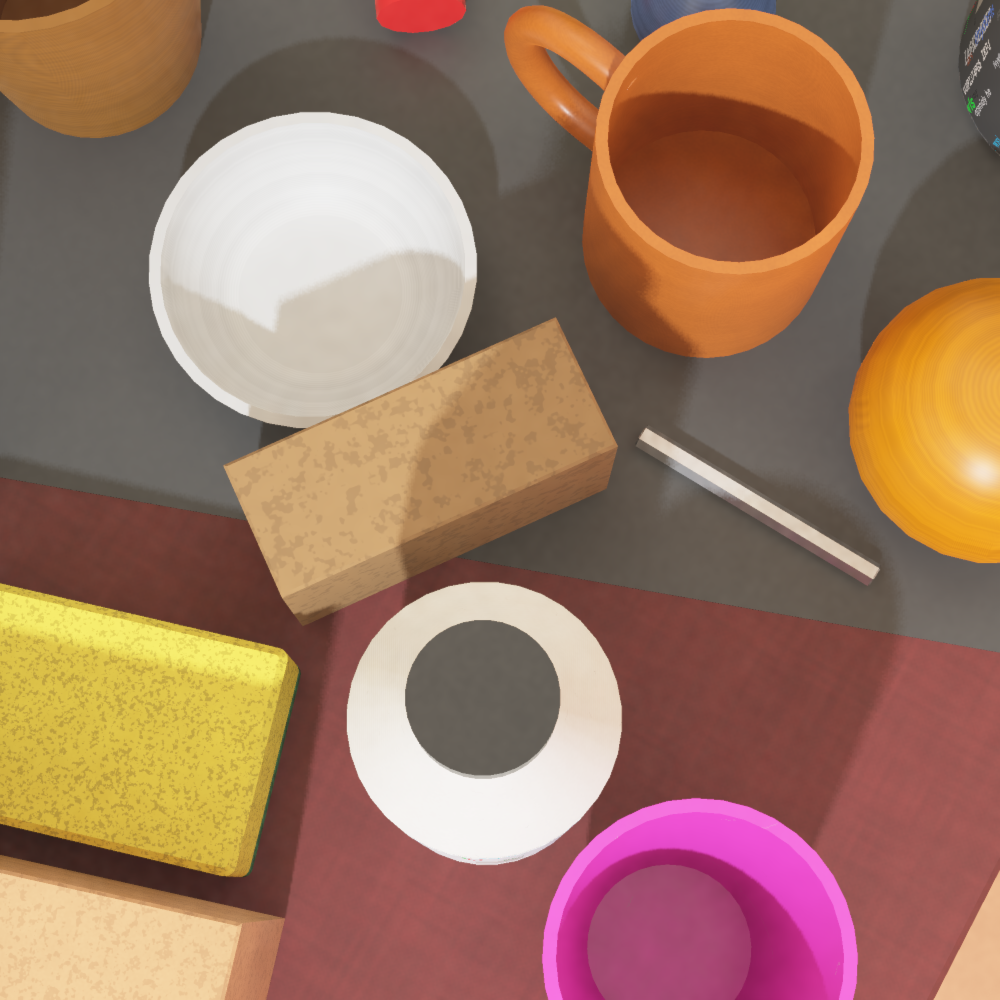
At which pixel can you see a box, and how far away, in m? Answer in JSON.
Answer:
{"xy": [425, 472], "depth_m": 0.527}

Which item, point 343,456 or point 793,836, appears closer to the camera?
point 793,836

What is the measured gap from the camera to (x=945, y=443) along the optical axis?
20.62 inches

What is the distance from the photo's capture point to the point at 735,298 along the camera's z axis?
20.99 inches

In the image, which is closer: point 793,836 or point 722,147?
point 793,836

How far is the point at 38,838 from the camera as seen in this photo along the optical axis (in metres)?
0.568

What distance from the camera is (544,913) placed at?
1.853 ft

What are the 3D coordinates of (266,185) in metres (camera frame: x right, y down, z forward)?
(-0.064, -0.086, 0.589)

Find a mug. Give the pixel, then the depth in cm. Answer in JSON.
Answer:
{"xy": [706, 168], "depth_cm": 59.7}

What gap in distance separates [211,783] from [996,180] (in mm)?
273

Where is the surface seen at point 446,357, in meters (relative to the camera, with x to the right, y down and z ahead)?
(-0.014, -0.037, 0.562)

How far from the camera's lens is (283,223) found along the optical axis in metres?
0.594

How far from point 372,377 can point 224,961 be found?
0.585ft

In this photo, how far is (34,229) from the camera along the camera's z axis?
59.8 cm

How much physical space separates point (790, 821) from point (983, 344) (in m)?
0.138

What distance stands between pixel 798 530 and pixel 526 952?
0.438 feet

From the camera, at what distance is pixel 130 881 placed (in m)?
0.566

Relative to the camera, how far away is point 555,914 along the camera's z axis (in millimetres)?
476

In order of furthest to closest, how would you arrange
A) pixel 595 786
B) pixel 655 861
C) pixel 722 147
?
pixel 722 147 → pixel 655 861 → pixel 595 786
